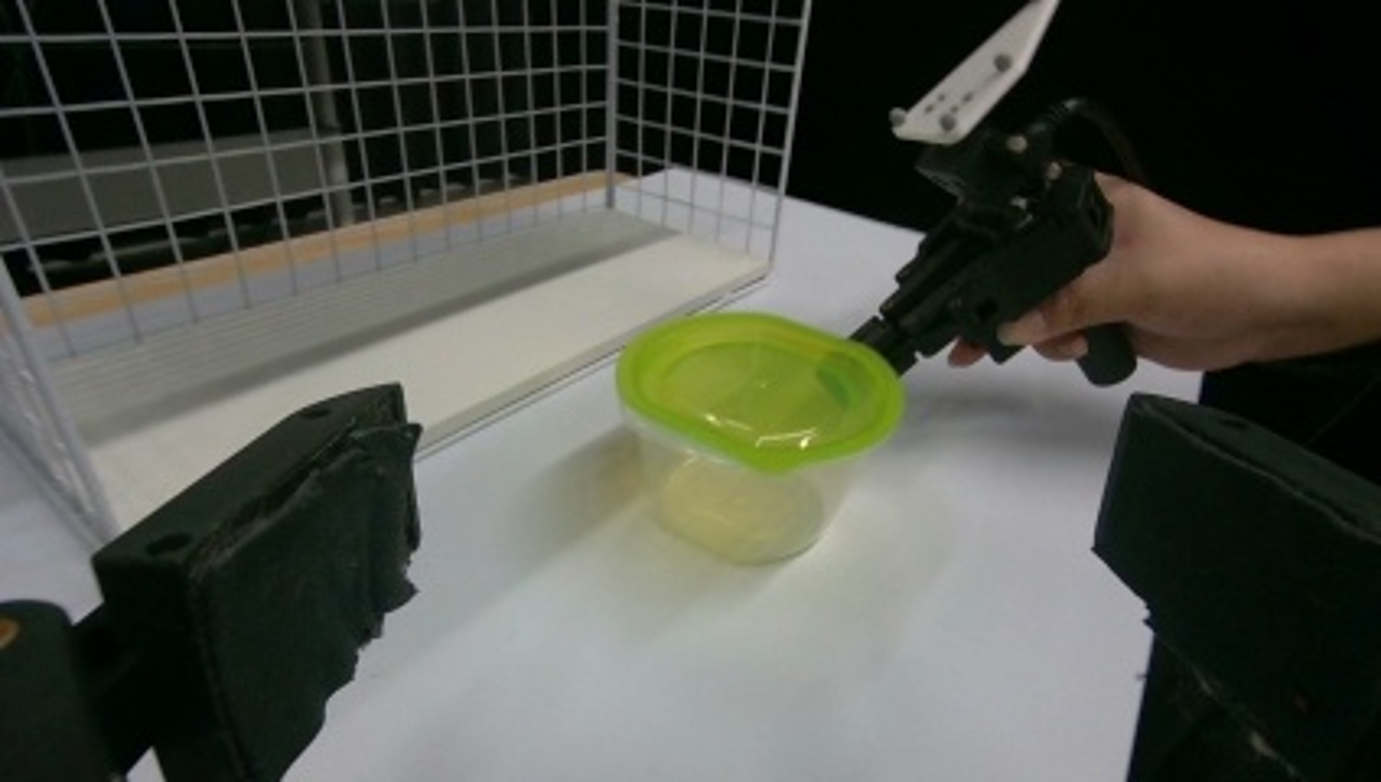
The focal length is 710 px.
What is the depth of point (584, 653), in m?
0.23
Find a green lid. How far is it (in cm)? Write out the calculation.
Position in the image: (773, 392)
Endpoints: (628, 346), (888, 432)
Size in pixels = √((888 - 628)² + (432 - 346)²) = 274 px
Real size ≈ 10.0 cm
Depth = focal length × real size / size in pixels = 710 × 10.0 / 274 = 25.9 cm
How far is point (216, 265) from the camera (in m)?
0.46
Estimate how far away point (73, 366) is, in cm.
31.1
